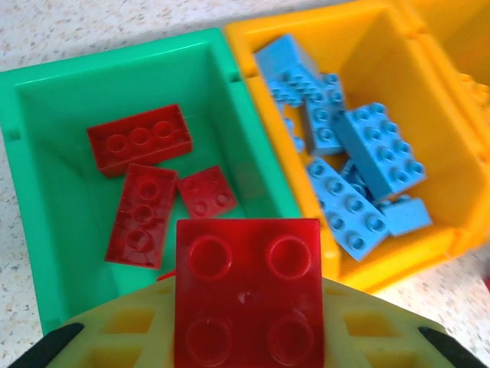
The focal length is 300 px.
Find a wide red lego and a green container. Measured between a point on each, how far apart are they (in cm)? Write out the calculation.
Wide red lego: at (249, 310), depth: about 6.4 cm
Green container: at (51, 101), depth: about 15.9 cm
Difference across the image: about 12.7 cm
Depth difference = 15.9 - 6.4 = 9.5 cm
Total distance = sqrt(difference across the image^2 + depth difference^2) = sqrt(12.7^2 + 9.5^2) = 15.9 cm
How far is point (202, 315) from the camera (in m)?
0.06
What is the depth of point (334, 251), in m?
0.14
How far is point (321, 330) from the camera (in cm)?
6.1
